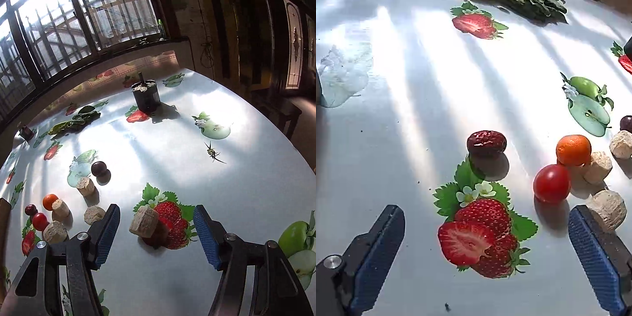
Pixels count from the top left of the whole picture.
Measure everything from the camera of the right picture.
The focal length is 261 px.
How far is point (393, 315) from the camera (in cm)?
13.1
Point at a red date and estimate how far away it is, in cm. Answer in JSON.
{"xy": [486, 143], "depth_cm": 19.8}
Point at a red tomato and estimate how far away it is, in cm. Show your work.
Position in the image: (551, 184)
Edges: (551, 164), (551, 204)
Size in the image = 204 − 164 = 40 px
True size ≈ 3.1 cm
Depth = focal length × true size ÷ size in the image = 261 × 3.1 ÷ 40 = 20.2 cm
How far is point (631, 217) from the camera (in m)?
0.217
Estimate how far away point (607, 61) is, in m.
0.356
